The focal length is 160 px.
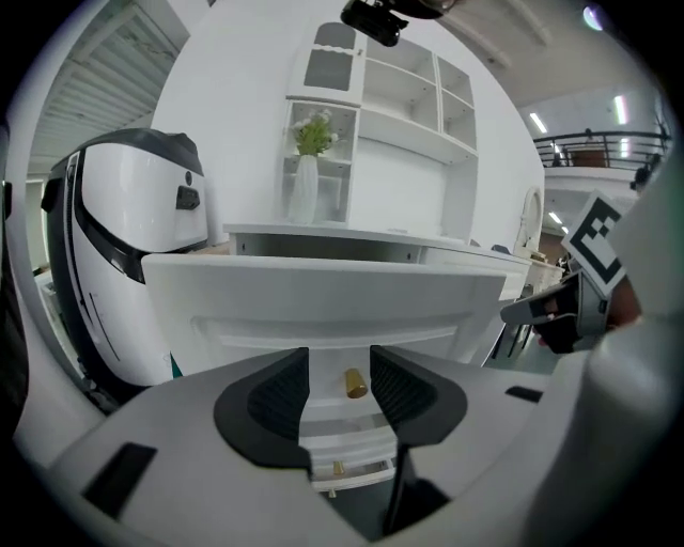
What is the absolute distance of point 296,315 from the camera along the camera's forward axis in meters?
0.115

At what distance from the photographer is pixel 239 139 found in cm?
61.0

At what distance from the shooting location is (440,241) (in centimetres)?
31.3

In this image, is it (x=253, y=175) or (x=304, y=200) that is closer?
(x=304, y=200)

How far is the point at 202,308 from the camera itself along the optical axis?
0.352 feet

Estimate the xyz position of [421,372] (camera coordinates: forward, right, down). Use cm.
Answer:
(6.9, 4.0, 5.0)

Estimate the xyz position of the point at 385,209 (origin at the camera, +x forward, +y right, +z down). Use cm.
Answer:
(87.1, 24.1, -35.6)

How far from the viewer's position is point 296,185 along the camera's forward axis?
43.9 centimetres

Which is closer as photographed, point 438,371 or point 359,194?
point 438,371

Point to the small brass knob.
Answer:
[354,384]

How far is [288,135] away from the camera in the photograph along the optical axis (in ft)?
1.534

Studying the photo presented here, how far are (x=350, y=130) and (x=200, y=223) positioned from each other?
0.745m

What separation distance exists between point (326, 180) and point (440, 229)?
79.0 cm

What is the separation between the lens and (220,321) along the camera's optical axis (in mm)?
112

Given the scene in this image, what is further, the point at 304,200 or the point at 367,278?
the point at 304,200

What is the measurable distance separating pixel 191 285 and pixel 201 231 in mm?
675

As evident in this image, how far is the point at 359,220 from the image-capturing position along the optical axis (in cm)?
86.3

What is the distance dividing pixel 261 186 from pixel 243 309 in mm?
838
